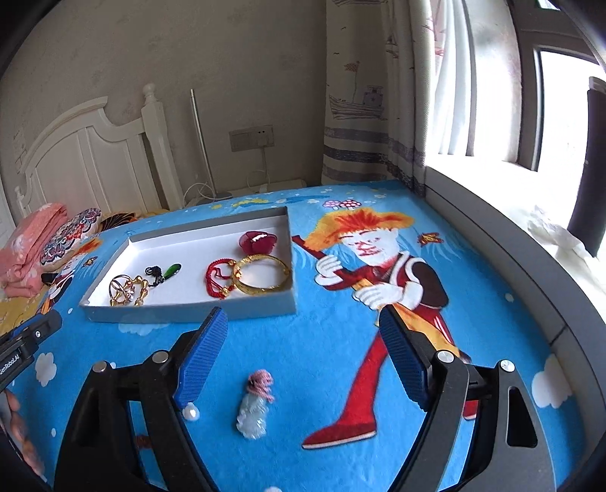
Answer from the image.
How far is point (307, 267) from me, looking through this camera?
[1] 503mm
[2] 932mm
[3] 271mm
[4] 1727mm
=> 3
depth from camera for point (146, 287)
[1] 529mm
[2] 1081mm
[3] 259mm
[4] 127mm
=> 3
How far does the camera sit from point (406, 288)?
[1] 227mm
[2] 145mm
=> 1
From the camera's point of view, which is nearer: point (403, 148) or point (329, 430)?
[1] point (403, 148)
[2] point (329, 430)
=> 2
